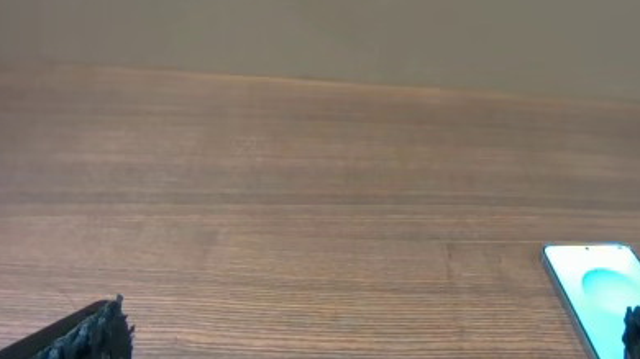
what is distance of the spot at (201, 268) to the camera
I need it in cm.
36.3 cm
Using depth, how far is the spot at (391, 322) from the spot at (626, 246)? I need it in cm.
18.9 cm
Measure the spot at (337, 245) to the spot at (284, 89), straight line. I need it in cm.
26.6 cm
How far is the spot at (284, 89) from where the picture was taken? I need it in cm.
59.8 cm
depth of the spot at (337, 245) relative to the spot at (391, 322), how much more
I need it in cm.
5.7 cm
From the spot at (420, 10), how far is the spot at (166, 220)? I need it in cm.
35.2 cm
Estimate the camera's range to the spot at (166, 220). I need it in cm.
40.3 cm
